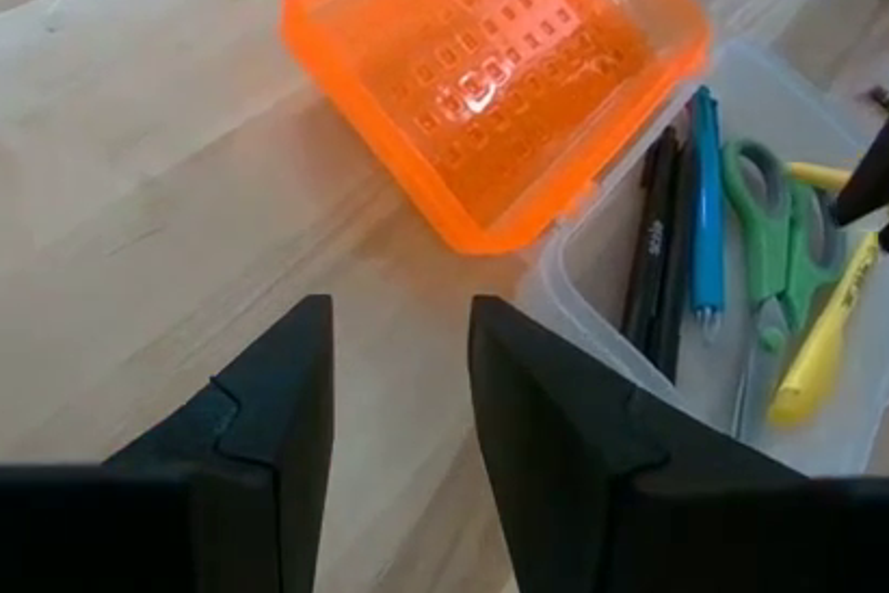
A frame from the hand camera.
to get centred horizontally in the frame, the yellow marker located at 812,347 needs to go left.
For the blue pen located at 706,206 to line up with the gripper, a person would need to move it in this view to the left.
Toward the blue pen located at 706,206, the yellow marker located at 812,347 must move in the image in this vertical direction: up.
